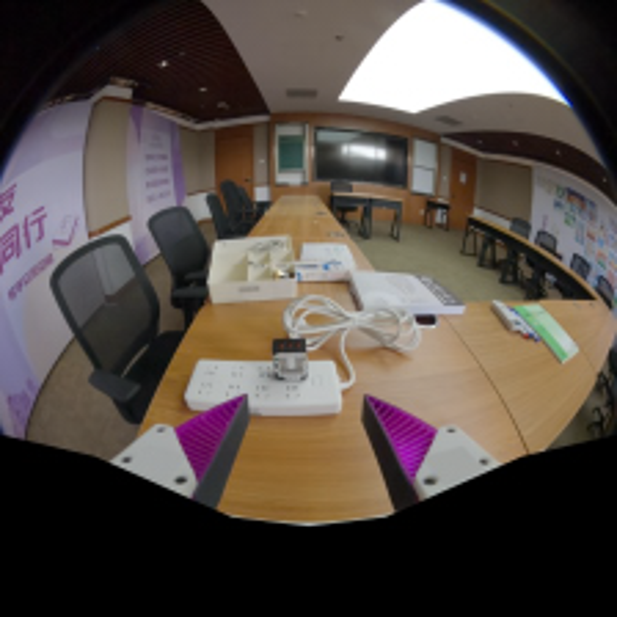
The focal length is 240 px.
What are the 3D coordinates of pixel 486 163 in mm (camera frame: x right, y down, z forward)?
(5103, -4138, 4433)

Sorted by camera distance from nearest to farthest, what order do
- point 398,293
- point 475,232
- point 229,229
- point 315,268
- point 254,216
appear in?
point 398,293 → point 315,268 → point 229,229 → point 254,216 → point 475,232

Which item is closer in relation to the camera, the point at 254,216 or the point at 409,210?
the point at 254,216

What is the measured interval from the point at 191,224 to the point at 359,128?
16.613ft

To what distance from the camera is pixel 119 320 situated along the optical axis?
0.73 metres

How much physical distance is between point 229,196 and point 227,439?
2590 mm

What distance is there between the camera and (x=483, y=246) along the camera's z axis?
306.7 cm

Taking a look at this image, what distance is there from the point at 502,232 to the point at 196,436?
3.94 m

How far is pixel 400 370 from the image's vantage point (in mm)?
382

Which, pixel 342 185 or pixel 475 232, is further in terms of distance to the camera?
pixel 342 185

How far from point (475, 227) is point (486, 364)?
3.98 m

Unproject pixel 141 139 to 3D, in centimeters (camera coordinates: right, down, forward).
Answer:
(-236.0, -237.9, 204.6)

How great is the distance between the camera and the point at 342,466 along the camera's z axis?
0.788 feet

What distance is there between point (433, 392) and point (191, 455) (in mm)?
367

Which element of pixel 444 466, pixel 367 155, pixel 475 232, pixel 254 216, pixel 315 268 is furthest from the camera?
pixel 367 155

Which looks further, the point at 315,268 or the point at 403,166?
the point at 403,166

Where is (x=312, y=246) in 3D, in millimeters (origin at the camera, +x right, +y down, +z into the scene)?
(14, -239, 923)

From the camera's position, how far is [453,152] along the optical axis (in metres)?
4.62

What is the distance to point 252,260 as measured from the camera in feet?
1.95

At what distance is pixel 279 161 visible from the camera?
15.532 feet

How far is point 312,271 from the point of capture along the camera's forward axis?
66.2 centimetres

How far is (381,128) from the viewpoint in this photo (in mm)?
4309

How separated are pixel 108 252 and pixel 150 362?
487 mm
